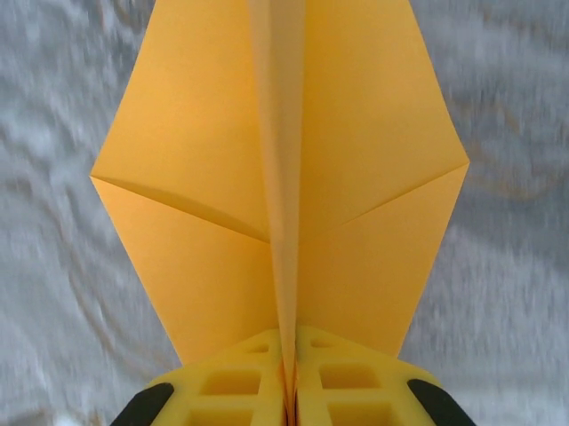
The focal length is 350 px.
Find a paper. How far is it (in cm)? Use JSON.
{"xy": [279, 170], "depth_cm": 8.5}
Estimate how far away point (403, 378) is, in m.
0.064
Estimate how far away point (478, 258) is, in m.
0.107
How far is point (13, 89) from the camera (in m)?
0.126
